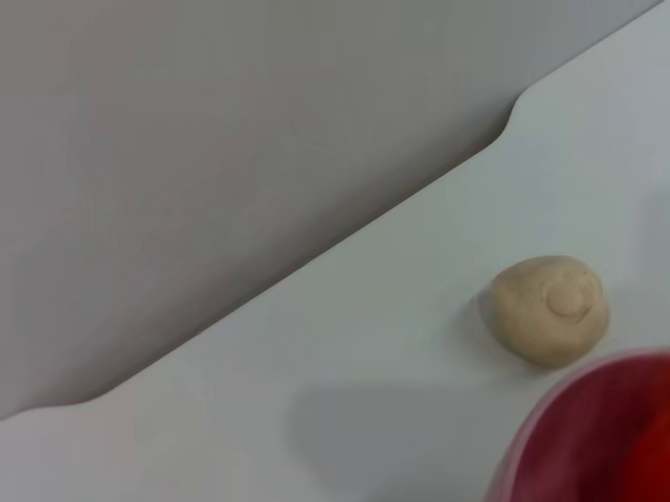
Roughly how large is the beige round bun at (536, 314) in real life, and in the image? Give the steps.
Real size ≈ 5.3 cm
Opposite edges: (497, 324), (603, 298)
Size in the image = √((603 − 497)² + (324 − 298)²) = 109 px
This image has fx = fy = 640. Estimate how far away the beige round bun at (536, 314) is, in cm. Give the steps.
Depth = focal length × real size / size in the image = 640 × 5.3 / 109 = 31.1 cm
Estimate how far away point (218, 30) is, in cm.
29.0
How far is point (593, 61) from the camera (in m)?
0.47
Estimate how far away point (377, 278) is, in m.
0.39
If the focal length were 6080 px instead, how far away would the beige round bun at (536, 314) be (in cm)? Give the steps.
Depth = focal length × real size / size in the image = 6080 × 5.3 / 109 = 295.6 cm
